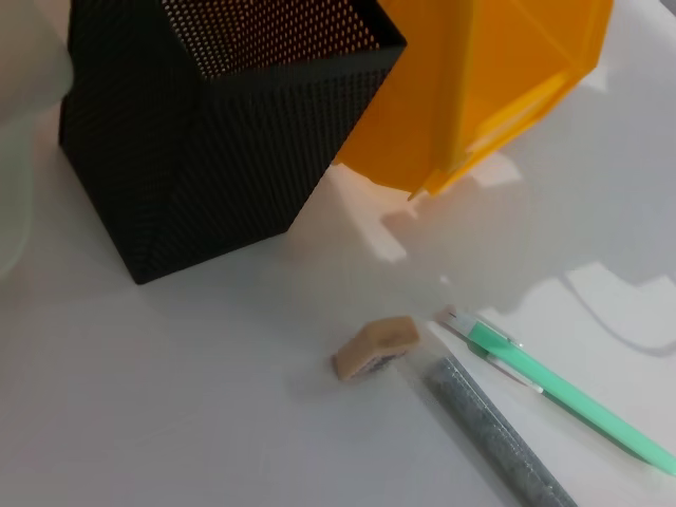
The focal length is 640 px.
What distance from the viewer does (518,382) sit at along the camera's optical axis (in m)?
0.29

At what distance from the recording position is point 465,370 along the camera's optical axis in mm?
269

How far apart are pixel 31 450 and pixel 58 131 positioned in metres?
0.13

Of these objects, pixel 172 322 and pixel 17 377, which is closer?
pixel 17 377

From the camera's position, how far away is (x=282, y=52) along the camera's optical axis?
0.772 ft

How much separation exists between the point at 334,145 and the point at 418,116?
46 millimetres

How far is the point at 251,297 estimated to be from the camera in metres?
0.26

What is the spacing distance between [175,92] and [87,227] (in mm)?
97

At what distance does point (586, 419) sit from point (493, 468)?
0.198 ft

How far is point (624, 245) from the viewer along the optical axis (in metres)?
0.37

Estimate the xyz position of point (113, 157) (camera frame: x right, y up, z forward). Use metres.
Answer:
(-0.073, 0.033, 0.217)

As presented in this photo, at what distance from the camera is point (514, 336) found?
0.30 metres

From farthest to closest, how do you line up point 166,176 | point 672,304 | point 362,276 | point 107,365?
point 672,304 > point 362,276 > point 107,365 > point 166,176

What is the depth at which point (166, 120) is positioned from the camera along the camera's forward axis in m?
0.18

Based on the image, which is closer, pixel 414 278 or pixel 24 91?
pixel 24 91

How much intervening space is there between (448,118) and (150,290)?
12.9 centimetres

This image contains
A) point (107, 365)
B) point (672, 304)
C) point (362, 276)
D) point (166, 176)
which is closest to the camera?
point (166, 176)

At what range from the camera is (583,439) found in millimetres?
288

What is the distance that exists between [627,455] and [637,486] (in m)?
0.01

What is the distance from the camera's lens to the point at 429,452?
25.4 centimetres

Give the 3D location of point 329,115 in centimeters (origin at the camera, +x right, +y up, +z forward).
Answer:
(-0.1, 4.5, 20.6)

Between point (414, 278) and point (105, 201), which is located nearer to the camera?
point (105, 201)

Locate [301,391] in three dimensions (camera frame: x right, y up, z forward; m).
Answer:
(-0.011, -0.051, 0.245)
